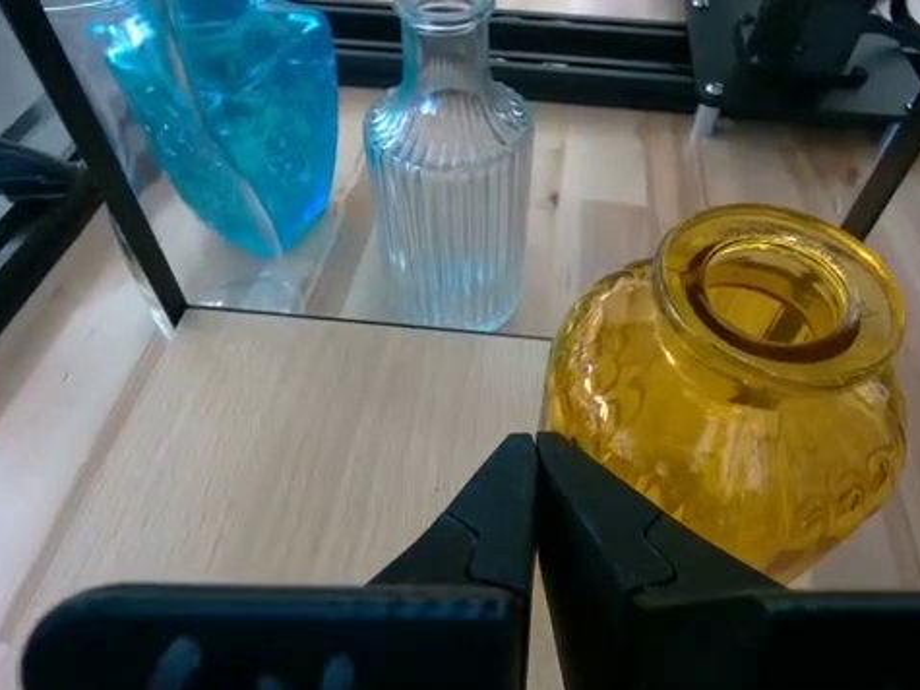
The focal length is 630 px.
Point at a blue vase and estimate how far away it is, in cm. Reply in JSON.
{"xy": [221, 64], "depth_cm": 22.4}
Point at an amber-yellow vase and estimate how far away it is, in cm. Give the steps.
Position in the image: (725, 390)
Opposite edges: (619, 273), (897, 474)
Span in the image = √((897 - 619)² + (474 - 273)²) = 343 px
Real span ≈ 6.5 cm
Depth = focal length · real span / span in the image = 630 · 6.5 / 343 = 11.9 cm
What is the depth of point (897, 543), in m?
0.213
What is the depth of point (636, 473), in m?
0.115
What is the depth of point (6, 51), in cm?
219.9
